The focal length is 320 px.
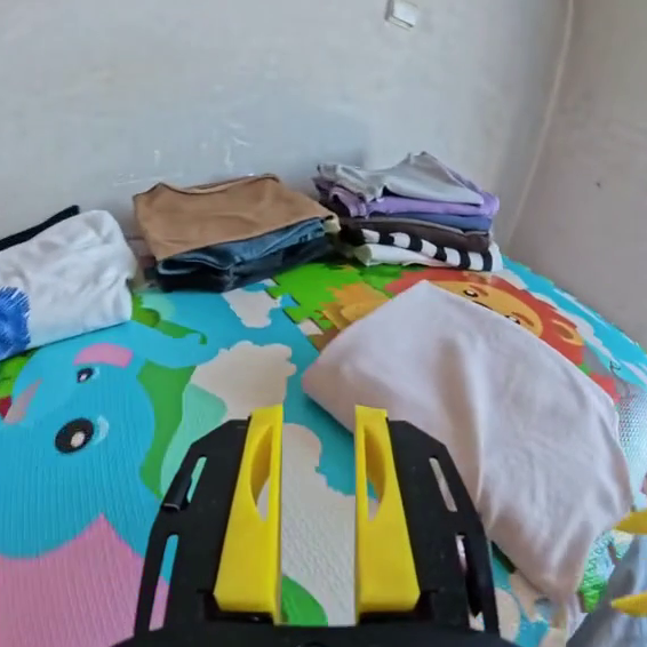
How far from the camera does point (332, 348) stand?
0.335 m

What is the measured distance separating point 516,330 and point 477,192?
0.497m

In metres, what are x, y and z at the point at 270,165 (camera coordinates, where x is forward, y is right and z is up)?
(0.866, -0.144, 0.449)

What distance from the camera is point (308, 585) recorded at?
17.7cm

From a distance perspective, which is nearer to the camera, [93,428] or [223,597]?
[223,597]

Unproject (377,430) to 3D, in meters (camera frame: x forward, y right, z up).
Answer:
(0.102, 0.018, -0.035)

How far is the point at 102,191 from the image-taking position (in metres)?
0.656

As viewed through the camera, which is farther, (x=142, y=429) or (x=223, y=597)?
(x=142, y=429)

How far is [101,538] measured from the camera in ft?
0.603

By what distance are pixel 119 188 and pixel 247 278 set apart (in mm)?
457

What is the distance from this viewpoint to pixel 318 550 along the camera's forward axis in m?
0.202

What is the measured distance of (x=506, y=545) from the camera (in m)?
0.198

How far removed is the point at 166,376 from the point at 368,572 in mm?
365

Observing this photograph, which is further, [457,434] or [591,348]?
[591,348]

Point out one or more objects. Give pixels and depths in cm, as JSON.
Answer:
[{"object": "cartoon play mat", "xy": [56, 485], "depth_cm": 21.6}]

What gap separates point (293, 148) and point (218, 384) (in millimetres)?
772

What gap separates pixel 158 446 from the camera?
27.4 centimetres

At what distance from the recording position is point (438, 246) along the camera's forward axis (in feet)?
2.367
